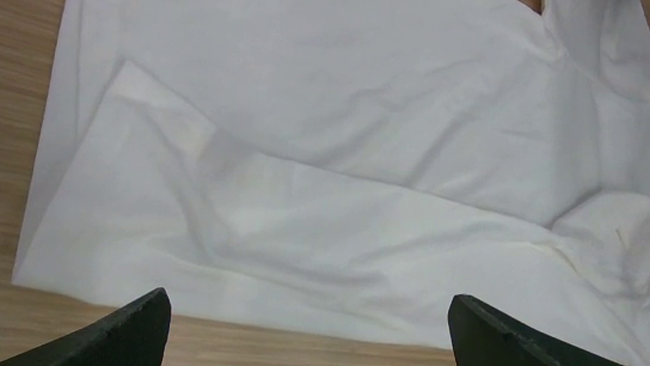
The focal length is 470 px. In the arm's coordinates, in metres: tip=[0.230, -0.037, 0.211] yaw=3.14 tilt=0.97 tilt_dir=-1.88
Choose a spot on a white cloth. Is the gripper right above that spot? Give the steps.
White cloth: at (331, 141)
Where the gripper would land: (201, 271)
Offset right in the image ≈ 0.101 m
Offset up in the image ≈ 0.101 m
Image right, in the arm's axes = (cos(yaw), sin(yaw)) = (cos(3.14), sin(3.14)) = (-1.000, 0.002)
Image up, in the arm's axes = (-sin(yaw), cos(yaw)) = (-0.002, -1.000)
Move = offset right * image right + offset up * image up = 0.101 * (-1.000, 0.002) + 0.101 * (-0.002, -1.000) = (-0.101, -0.101) m
Goal = tip + move = (0.230, -0.037) + (-0.101, -0.101) = (0.129, -0.138) m
Distance to move = sqrt((-0.101)^2 + (-0.101)^2) = 0.143 m
Lined up (within 0.02 m)? 0.143 >= 0.02, so no
